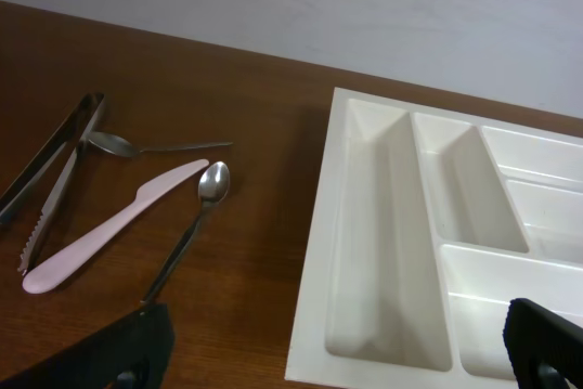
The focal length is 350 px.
The spoon located at <214, 184>, when compared with the pink knife located at <54, 270> in the photo, sits on the right.
If the robot picked up the thin metal handle located at <172, 260>, it would carry it to the pink knife located at <54, 270> by moving it to the left in the frame.
The pink knife located at <54, 270> is the target; the vertical direction the spoon located at <214, 184> needs to travel in the image is down.
